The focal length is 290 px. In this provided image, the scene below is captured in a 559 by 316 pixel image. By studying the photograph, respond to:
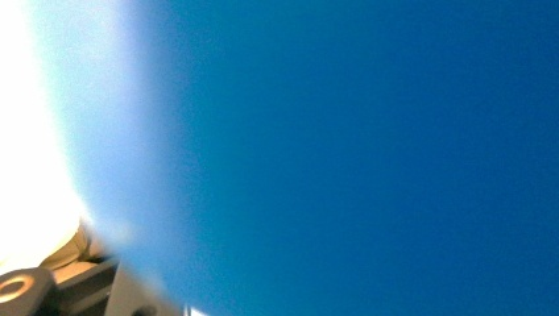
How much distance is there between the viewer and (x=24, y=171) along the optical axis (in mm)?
287

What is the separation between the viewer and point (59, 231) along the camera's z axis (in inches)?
11.15

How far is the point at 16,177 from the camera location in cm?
28.1

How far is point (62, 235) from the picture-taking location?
28.4cm

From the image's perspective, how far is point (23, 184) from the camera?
0.282 meters

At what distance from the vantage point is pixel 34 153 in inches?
11.87
